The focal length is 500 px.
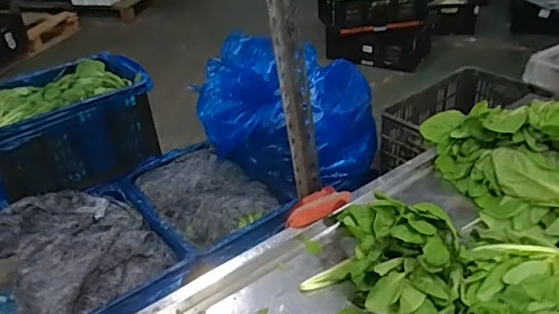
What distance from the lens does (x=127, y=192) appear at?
5.027 feet

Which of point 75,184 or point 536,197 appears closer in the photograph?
point 536,197

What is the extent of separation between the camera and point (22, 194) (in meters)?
1.420

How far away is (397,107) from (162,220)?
0.784 meters

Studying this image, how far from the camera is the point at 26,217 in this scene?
1.389 metres

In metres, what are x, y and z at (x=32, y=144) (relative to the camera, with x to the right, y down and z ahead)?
(-0.680, -0.035, 1.376)

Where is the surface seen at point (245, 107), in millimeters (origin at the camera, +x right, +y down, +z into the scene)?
(-101, -149, 1507)

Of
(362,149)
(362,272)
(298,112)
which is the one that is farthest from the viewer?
(362,149)

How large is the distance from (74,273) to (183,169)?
19.38 inches

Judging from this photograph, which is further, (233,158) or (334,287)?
(233,158)

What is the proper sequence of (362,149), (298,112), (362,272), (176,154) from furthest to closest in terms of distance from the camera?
(176,154), (362,149), (298,112), (362,272)

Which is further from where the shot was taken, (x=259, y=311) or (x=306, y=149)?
(x=306, y=149)

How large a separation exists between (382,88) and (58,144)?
1.869 m

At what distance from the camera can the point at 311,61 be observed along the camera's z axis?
4.988 ft

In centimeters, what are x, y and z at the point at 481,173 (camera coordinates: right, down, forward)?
(31.5, 2.6, 78.1)

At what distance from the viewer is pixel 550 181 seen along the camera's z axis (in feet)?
2.329

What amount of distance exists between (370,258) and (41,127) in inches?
43.54

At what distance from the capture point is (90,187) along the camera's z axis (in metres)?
1.564

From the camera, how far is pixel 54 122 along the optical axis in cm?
139.7

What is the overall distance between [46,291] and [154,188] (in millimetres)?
447

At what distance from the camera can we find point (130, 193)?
5.009ft

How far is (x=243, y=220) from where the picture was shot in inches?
55.56

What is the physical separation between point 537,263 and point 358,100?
3.163 feet
